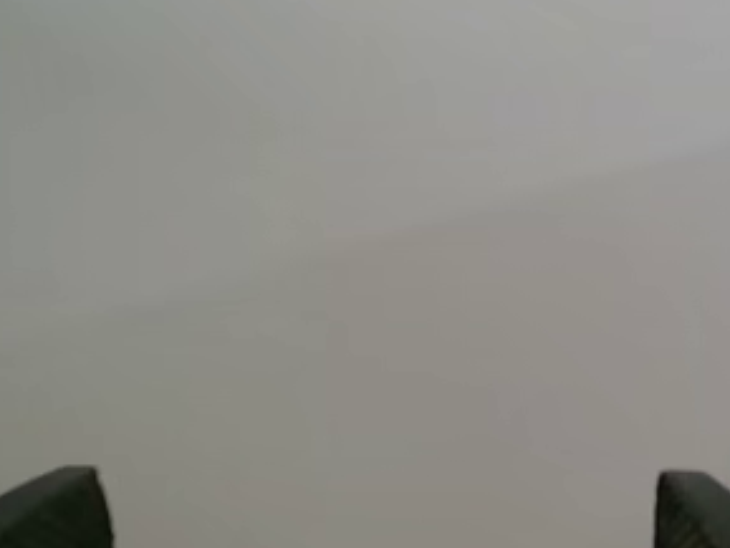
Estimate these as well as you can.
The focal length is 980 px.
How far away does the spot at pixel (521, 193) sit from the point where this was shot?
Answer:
Somewhere near 39.5 centimeters.
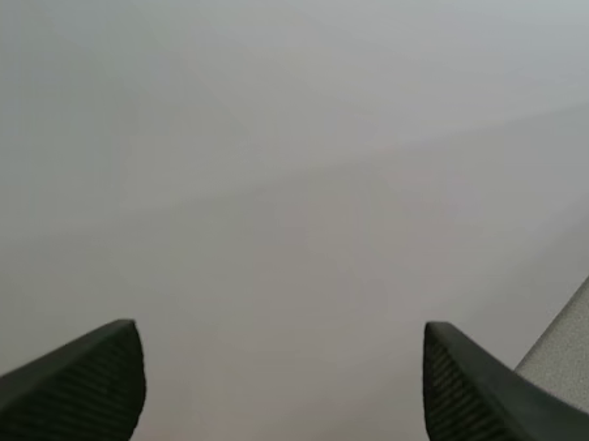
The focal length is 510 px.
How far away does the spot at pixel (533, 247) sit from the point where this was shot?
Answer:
Somewhere near 45.0 centimeters.
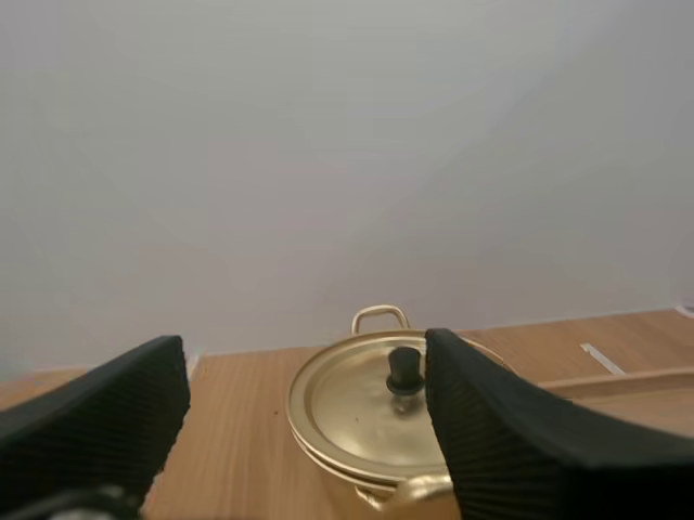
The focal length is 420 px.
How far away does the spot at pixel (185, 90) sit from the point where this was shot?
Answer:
Somewhere near 41.0 centimeters.
